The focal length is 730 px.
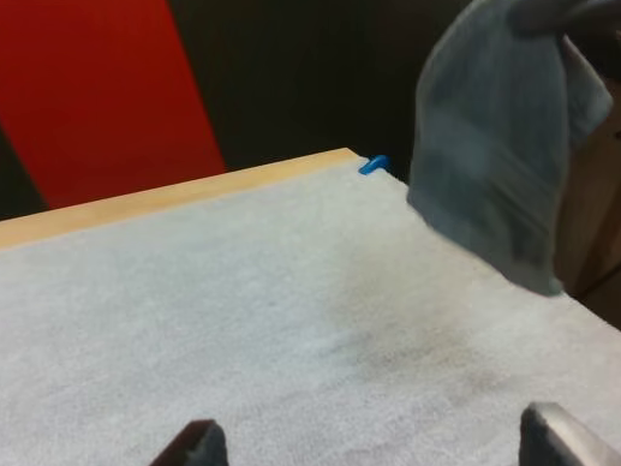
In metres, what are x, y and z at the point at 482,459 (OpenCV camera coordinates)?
(0.127, 0.167, 0.536)

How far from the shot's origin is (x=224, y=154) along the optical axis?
3.983ft

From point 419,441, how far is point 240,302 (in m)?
0.21

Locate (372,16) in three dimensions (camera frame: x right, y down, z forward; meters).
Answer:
(0.103, -0.357, 1.213)

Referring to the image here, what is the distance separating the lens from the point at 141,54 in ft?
3.35

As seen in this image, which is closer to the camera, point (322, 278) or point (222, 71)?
point (322, 278)

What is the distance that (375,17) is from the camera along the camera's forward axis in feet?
4.00

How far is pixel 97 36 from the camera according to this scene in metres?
0.97

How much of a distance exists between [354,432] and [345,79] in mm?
826

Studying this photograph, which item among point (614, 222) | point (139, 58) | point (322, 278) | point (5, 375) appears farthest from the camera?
point (614, 222)

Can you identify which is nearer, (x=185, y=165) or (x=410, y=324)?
(x=410, y=324)

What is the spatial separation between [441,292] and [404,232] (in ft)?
0.36

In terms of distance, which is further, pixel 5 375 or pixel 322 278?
pixel 322 278

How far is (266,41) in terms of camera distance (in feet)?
3.69

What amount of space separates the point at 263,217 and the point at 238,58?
0.41m

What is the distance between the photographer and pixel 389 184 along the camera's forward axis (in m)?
0.91

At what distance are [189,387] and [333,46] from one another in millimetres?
774

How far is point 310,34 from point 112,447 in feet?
2.66

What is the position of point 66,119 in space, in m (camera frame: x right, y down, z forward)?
(-0.332, -0.154, 1.017)

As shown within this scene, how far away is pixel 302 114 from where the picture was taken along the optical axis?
4.128 ft

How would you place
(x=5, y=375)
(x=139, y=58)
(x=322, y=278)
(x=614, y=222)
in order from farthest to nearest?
(x=614, y=222)
(x=139, y=58)
(x=322, y=278)
(x=5, y=375)

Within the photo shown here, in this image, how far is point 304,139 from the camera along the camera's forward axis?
1.30 meters

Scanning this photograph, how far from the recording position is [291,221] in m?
0.80
